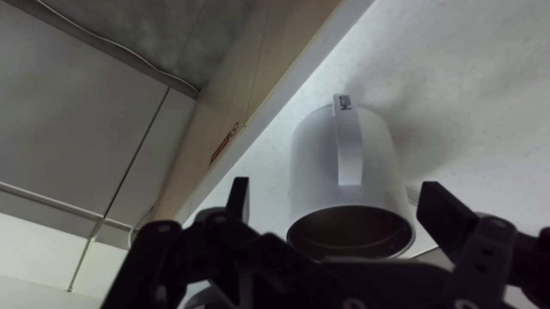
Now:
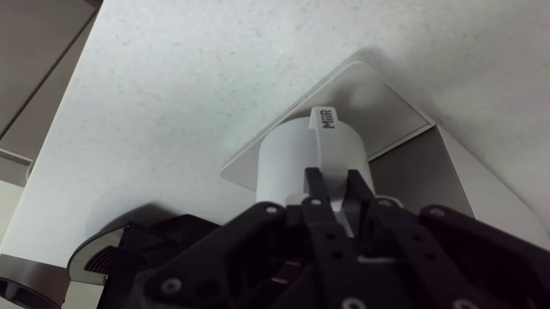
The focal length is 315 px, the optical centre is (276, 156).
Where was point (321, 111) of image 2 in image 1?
moved
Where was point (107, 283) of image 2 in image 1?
out of view
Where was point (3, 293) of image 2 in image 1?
out of view
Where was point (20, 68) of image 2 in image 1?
[118, 149]
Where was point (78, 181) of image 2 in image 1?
hidden
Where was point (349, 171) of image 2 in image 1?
on the gripper
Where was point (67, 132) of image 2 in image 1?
hidden
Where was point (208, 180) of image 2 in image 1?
hidden
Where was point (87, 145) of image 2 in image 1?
hidden
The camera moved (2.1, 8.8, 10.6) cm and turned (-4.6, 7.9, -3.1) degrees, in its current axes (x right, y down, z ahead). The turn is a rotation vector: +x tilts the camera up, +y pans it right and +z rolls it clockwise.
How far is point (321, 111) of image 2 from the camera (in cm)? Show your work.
Match in image 1: it moved, so can't triangulate
Depth by eye ~ 20.3 cm
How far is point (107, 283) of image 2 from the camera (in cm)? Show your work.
Match in image 1: out of view, so can't triangulate
Depth by eye ~ 52.5 cm
